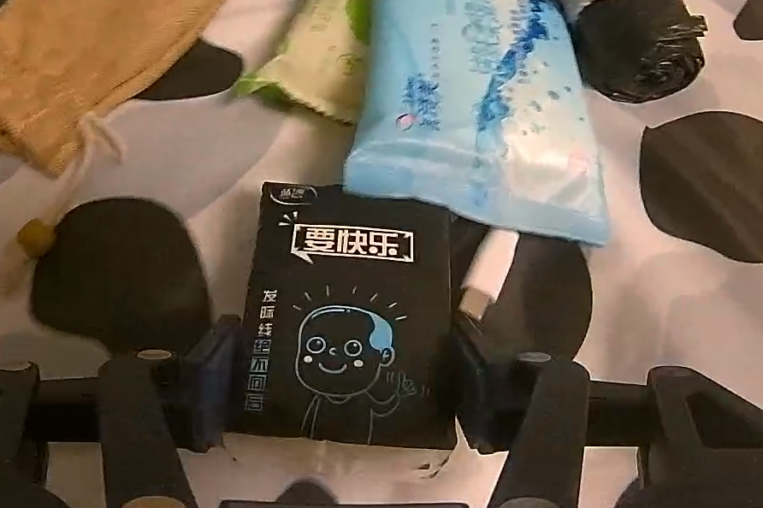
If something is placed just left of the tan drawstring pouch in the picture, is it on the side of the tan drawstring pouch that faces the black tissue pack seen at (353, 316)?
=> no
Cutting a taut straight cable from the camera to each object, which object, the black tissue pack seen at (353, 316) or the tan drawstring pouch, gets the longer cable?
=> the tan drawstring pouch
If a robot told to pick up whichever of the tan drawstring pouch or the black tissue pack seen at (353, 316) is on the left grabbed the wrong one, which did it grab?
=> the black tissue pack
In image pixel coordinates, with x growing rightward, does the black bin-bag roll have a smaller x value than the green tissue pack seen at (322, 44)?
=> no
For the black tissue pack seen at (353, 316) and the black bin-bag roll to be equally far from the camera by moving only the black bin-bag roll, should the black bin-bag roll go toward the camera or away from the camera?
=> toward the camera
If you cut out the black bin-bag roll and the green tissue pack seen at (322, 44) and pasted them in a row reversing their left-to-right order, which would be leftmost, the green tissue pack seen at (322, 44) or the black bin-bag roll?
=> the black bin-bag roll
